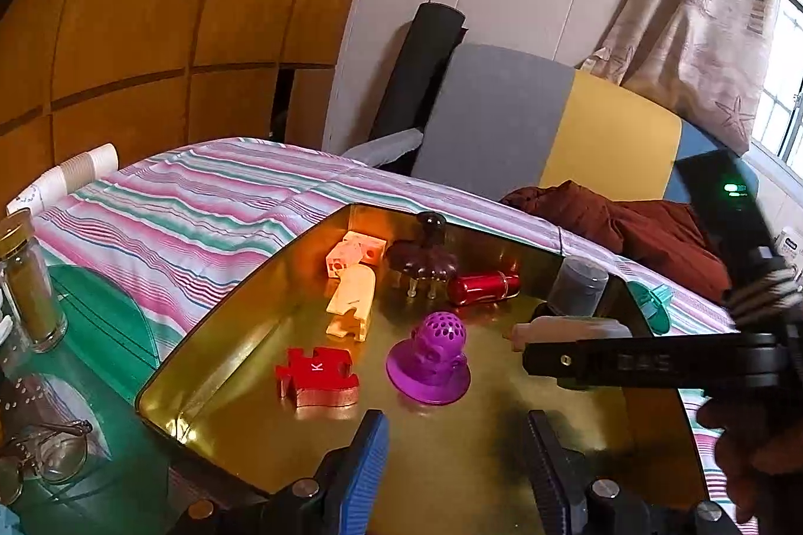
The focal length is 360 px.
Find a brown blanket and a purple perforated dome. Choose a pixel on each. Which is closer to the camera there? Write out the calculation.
Brown blanket: at (610, 222), depth ~ 55.8 cm
Purple perforated dome: at (430, 358), depth ~ 21.2 cm
Depths: 21.2 < 55.8
Closer: purple perforated dome
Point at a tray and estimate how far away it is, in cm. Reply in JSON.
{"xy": [227, 382], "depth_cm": 18.5}
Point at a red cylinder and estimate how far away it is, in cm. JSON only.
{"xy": [483, 287], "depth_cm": 30.5}
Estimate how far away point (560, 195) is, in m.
0.541
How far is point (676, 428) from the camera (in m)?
0.183
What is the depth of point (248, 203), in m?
0.375
